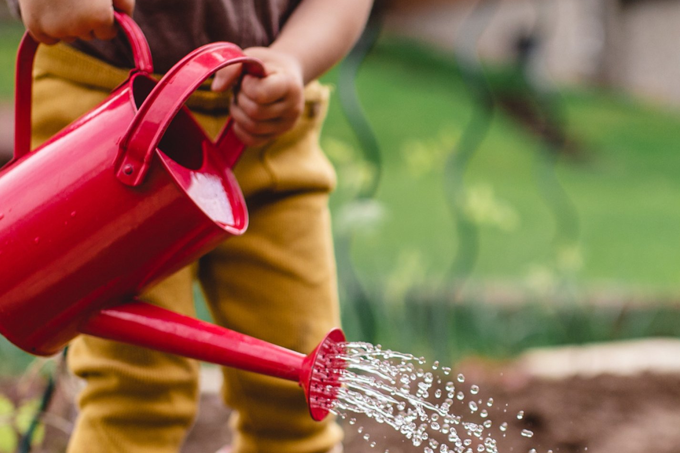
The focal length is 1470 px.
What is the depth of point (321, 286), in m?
1.08
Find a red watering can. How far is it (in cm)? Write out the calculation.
Pixel: (117, 223)
Opposite edges: (16, 151), (340, 384)
Size in the image = √((340 − 16)² + (384 − 151)²) = 399 px
True size ≈ 24.9 cm
Distance from the camera = focal length × true size / size in the image = 1470 × 24.9 / 399 = 91.7 cm
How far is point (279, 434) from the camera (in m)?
1.09
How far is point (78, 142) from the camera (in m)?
0.93
